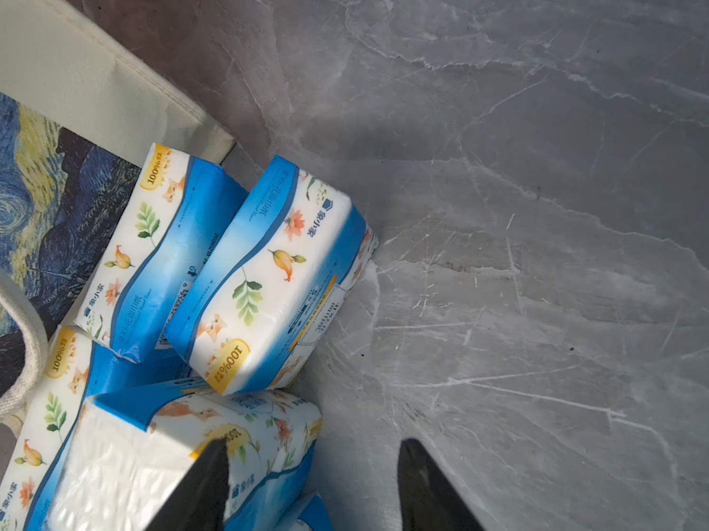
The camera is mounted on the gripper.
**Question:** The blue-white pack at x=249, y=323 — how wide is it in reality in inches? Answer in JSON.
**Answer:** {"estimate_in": 3.6}

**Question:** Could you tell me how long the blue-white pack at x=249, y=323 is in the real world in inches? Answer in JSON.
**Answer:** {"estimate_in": 5.0}

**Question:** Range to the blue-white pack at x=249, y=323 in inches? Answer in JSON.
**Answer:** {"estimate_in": 8.1}

